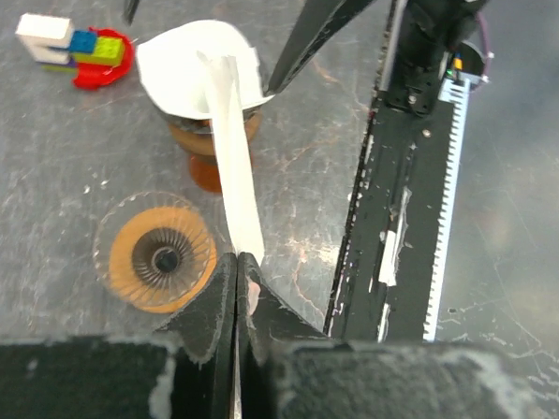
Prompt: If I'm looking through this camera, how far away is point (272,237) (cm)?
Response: approximately 53.5cm

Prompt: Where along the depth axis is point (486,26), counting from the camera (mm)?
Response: approximately 667mm

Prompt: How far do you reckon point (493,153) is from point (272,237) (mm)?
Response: approximately 337mm

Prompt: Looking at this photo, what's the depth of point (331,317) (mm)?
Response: approximately 512mm

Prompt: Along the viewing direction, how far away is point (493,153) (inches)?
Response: approximately 23.6in

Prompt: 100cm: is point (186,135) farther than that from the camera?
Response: no

